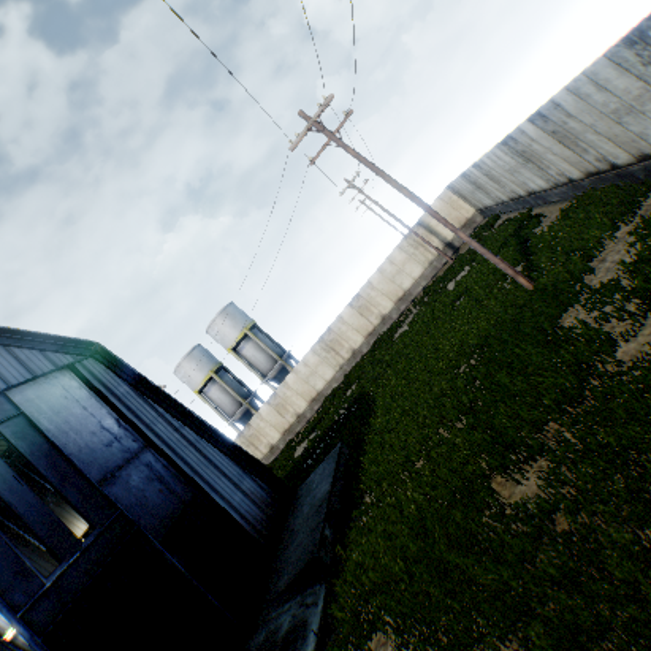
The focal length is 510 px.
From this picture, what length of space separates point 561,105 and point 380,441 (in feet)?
39.7

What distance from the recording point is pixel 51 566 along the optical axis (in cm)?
2464

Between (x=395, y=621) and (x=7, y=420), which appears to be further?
(x=7, y=420)

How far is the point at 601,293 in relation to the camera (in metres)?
13.3

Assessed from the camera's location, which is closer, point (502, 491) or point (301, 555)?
point (502, 491)

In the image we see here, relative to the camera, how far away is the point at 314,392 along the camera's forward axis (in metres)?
43.6

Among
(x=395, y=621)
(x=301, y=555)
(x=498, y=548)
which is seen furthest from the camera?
(x=301, y=555)

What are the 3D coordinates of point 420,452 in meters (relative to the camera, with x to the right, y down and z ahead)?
(2.60, 3.55, 15.80)

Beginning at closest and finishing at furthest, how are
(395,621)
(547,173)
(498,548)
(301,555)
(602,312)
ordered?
(498,548)
(395,621)
(602,312)
(301,555)
(547,173)

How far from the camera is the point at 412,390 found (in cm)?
2070

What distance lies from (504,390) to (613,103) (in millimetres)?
7445

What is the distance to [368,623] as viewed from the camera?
37.2ft

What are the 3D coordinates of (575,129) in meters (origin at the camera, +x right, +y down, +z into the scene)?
(7.26, -5.87, 15.39)

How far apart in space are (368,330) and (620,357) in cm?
3156

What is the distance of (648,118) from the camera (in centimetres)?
1239

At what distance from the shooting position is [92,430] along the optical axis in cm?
1770

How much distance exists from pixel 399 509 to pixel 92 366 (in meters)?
13.8

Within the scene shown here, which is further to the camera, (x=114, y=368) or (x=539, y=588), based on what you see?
(x=114, y=368)

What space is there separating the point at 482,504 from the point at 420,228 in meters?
32.1

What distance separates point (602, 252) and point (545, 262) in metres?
2.29

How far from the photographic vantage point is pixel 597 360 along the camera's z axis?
11.1m

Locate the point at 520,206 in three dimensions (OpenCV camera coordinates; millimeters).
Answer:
(10459, -6684, 28812)

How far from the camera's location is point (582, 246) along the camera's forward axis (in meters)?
16.1
